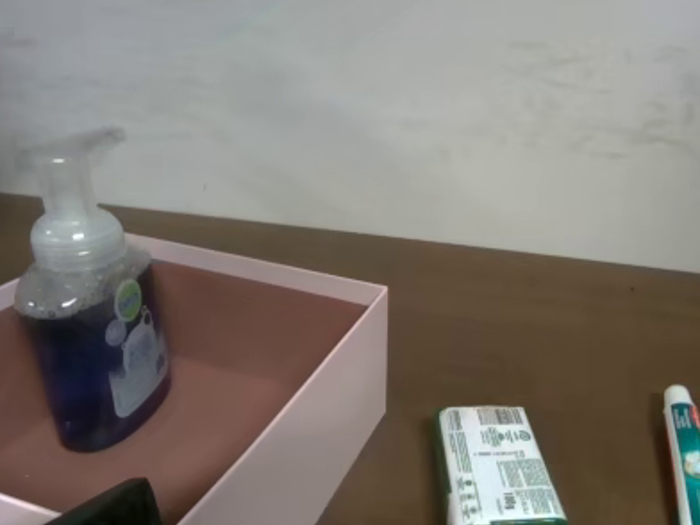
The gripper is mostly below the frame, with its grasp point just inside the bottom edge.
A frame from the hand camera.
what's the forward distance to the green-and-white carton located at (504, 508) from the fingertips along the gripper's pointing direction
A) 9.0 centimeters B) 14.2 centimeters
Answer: B) 14.2 centimeters
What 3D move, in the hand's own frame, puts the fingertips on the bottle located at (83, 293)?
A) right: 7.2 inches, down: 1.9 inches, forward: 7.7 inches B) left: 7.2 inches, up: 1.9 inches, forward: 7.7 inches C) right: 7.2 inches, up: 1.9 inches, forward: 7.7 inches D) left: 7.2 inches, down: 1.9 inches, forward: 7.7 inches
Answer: D) left: 7.2 inches, down: 1.9 inches, forward: 7.7 inches
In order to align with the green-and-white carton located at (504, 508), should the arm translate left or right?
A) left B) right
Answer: B) right
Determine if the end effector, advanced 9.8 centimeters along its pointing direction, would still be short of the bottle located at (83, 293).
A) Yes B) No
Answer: A) Yes
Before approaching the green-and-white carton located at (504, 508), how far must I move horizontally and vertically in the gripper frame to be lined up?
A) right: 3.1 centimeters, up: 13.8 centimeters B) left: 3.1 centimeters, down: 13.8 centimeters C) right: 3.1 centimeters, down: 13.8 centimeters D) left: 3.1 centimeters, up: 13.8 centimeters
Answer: C) right: 3.1 centimeters, down: 13.8 centimeters
